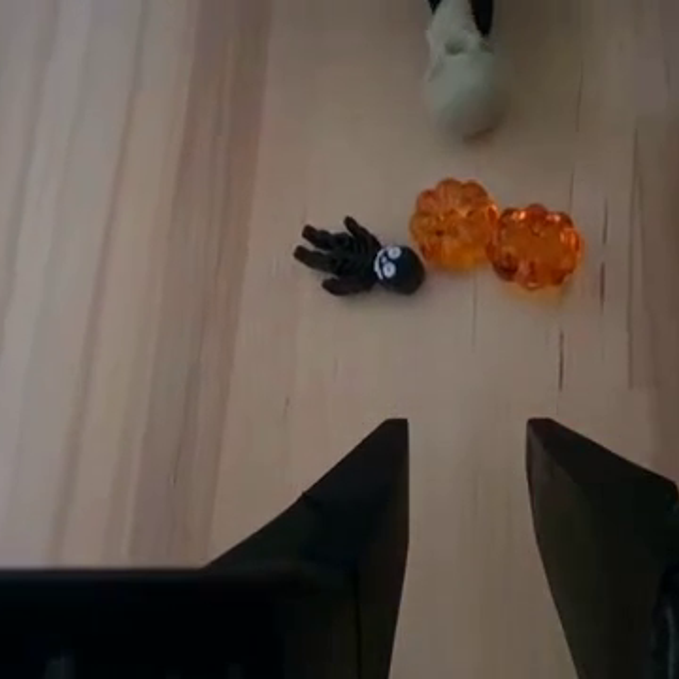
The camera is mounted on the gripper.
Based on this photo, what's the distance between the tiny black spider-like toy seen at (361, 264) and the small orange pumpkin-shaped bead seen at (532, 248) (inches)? Best guess: 1.7 inches.
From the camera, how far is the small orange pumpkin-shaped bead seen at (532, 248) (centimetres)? That's 14.8 centimetres.
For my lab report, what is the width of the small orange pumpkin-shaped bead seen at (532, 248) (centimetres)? 2.1 centimetres wide.
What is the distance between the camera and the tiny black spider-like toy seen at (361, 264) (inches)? It's roughly 6.3 inches from the lens.
